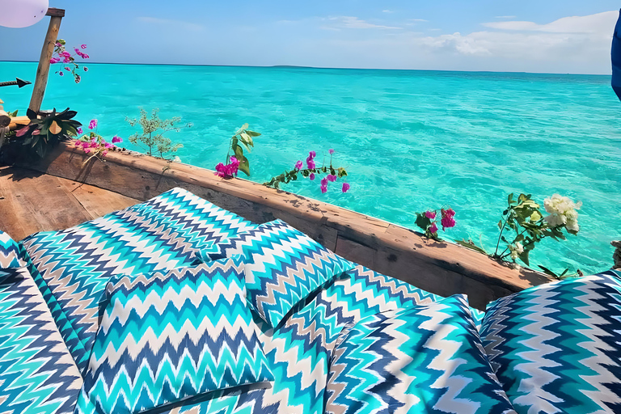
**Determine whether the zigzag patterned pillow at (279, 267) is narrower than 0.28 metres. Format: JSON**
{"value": false}

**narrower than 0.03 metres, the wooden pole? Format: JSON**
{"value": false}

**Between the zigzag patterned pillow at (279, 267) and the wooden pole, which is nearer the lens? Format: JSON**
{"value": "zigzag patterned pillow"}

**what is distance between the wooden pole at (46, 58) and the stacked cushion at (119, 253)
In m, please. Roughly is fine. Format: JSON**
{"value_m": 2.5}

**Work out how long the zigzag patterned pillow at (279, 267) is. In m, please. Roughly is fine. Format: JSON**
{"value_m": 0.6}

